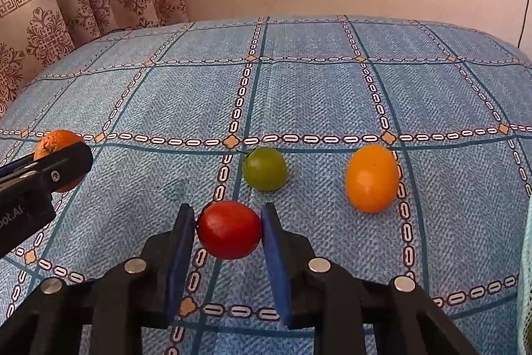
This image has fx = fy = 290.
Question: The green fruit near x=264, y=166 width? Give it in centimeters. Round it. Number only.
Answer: 3

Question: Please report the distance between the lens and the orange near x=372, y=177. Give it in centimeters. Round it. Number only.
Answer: 15

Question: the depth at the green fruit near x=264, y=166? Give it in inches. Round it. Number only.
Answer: 7

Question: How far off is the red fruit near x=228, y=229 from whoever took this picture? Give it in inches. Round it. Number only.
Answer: 4

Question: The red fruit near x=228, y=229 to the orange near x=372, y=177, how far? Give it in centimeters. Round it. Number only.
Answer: 9

